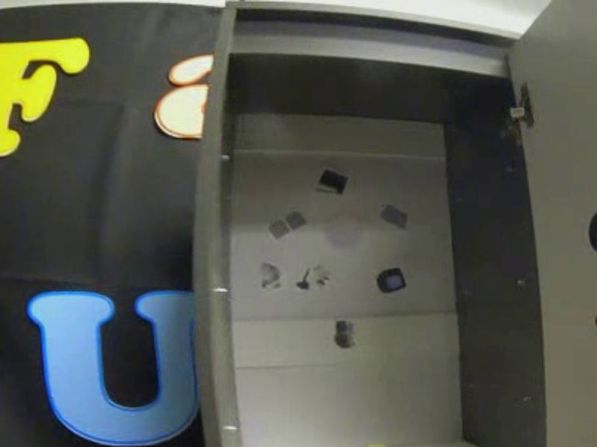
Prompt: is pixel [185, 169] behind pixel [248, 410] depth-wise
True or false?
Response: True

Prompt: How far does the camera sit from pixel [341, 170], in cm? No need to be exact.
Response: Approximately 81 cm

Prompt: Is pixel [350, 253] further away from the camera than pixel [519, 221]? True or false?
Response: True

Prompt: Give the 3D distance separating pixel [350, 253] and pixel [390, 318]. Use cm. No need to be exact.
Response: Approximately 14 cm

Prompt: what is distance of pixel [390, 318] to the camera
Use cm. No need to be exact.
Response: Approximately 73 cm

